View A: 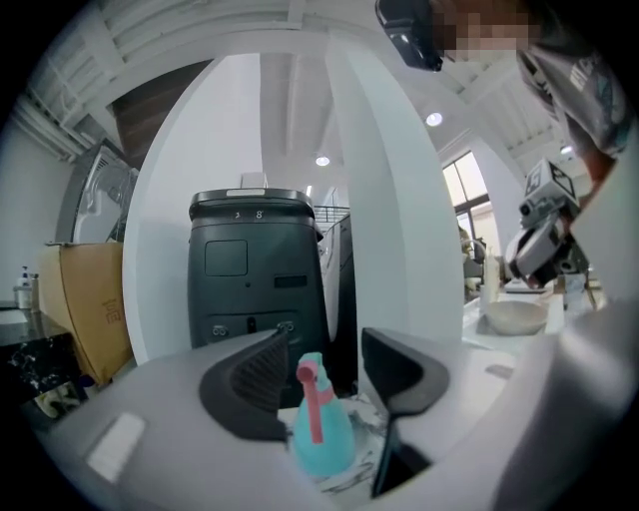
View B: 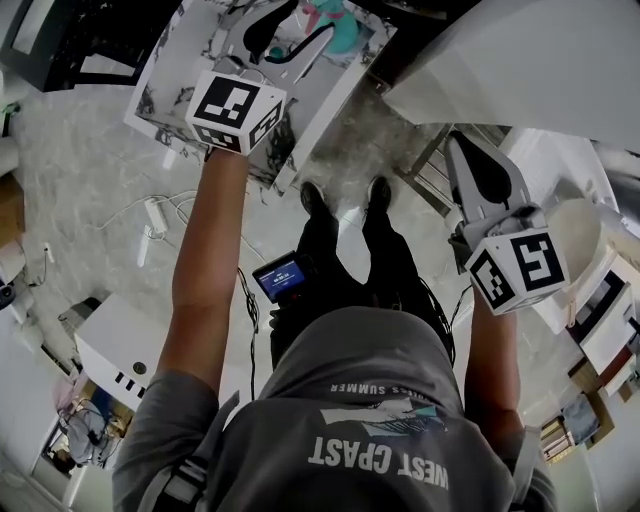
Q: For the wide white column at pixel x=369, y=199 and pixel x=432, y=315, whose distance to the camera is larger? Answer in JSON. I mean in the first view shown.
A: {"result": "wide white column at pixel x=369, y=199"}
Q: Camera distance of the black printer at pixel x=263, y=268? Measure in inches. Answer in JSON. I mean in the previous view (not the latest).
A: {"result_in": 19.6}
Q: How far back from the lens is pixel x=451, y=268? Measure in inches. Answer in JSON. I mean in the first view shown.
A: {"result_in": 11.3}
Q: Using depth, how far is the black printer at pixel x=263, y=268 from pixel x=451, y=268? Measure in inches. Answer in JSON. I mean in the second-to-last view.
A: {"result_in": 21.6}
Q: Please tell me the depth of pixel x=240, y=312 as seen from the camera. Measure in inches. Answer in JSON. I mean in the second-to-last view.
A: {"result_in": 18.0}
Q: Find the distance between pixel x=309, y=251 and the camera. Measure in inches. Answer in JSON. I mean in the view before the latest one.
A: {"result_in": 22.7}
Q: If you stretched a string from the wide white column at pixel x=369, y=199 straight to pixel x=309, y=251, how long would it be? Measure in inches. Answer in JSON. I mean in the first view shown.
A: {"result_in": 11.9}
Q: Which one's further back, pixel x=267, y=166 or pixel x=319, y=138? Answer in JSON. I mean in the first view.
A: {"result": "pixel x=267, y=166"}
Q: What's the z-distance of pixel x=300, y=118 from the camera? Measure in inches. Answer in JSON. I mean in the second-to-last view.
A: {"result_in": 162.6}
